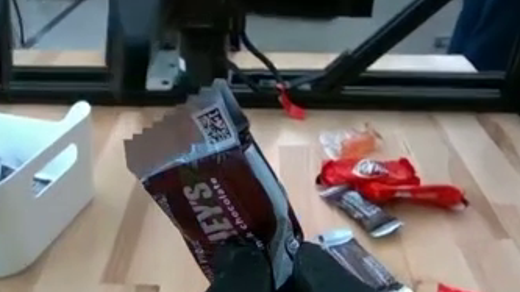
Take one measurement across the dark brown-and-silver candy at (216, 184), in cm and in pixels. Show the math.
Real span ≈ 3.8 cm
Edges: (168, 113), (282, 282)
Span in the image = √((282 - 168)² + (282 - 113)²) = 204 px
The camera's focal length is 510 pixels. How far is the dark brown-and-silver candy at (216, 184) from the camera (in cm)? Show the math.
Distance = focal length × real span / span in the image = 510 × 3.8 / 204 = 9.5 cm
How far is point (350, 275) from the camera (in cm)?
8.8
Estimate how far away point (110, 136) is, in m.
0.525
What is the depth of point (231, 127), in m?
0.094
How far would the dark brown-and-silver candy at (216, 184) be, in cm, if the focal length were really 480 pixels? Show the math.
Distance = focal length × real span / span in the image = 480 × 3.8 / 204 = 8.9 cm
